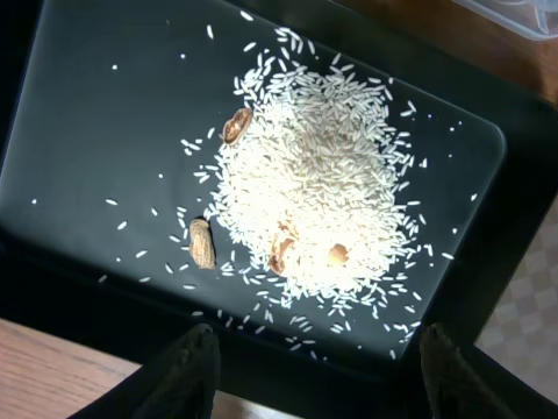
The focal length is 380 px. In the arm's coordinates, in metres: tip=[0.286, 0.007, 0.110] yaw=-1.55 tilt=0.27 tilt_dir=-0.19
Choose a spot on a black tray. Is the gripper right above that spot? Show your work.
Black tray: pixel (515, 140)
Where the gripper would land: (304, 233)
Gap right in the image ~ 0.111 m
Gap up in the image ~ 0.052 m
Image right, in the arm's axes = (cos(yaw), sin(yaw)) = (cos(-1.55), sin(-1.55)) = (0.021, -1.000)
Image up, in the arm's axes = (-sin(yaw), cos(yaw)) = (1.000, 0.021)
Move = gap right * image right + gap up * image up = 0.111 * (0.021, -1.000) + 0.052 * (1.000, 0.021) = (0.054, -0.110) m
Goal = tip + move = (0.286, 0.007) + (0.054, -0.110) = (0.340, -0.103) m
Length of the move = sqrt(0.054**2 + (-0.110)**2) = 0.123 m
Lined up (within 0.02 m)? 0.123 >= 0.02, so no
